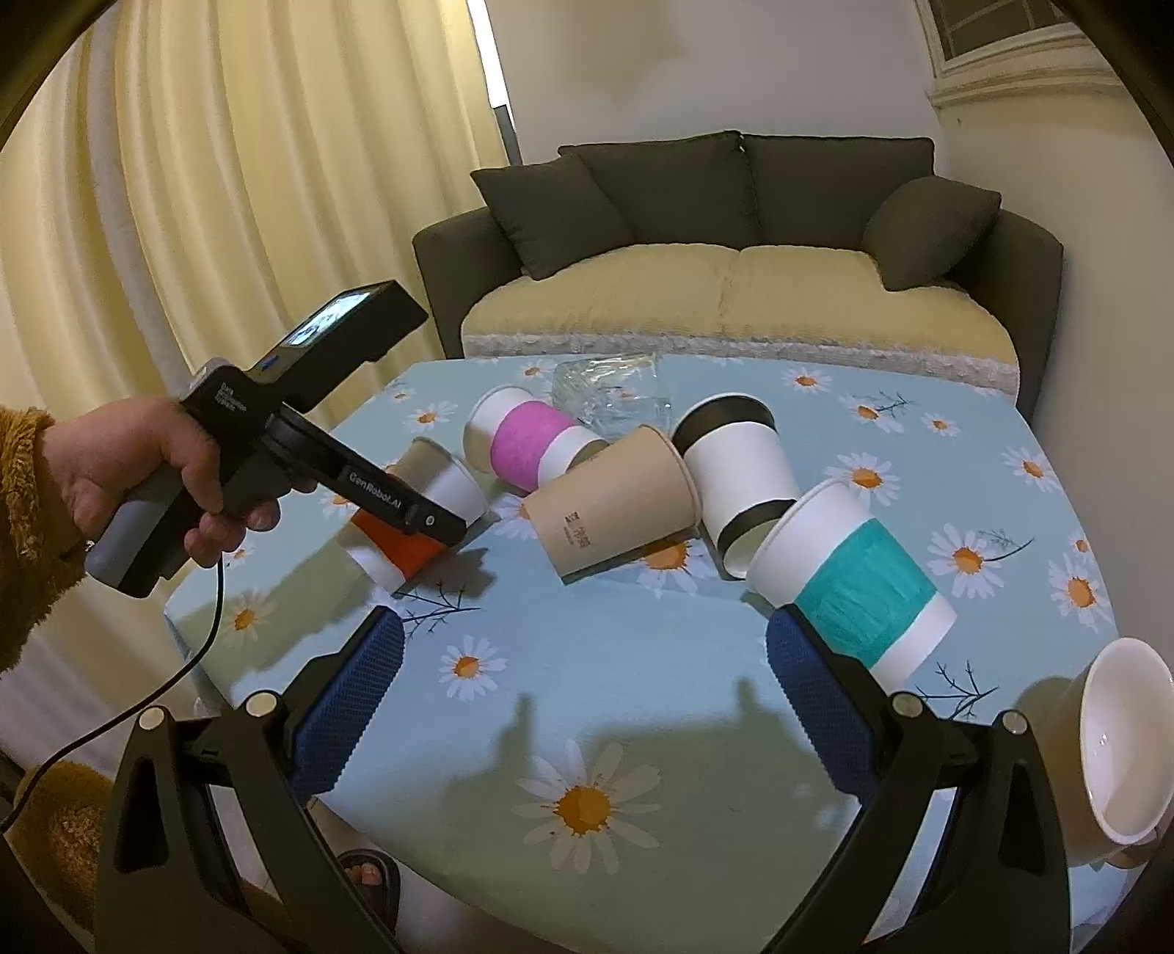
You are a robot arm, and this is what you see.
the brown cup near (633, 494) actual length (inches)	3.4
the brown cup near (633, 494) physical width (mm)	56
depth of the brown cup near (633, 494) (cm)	24.0
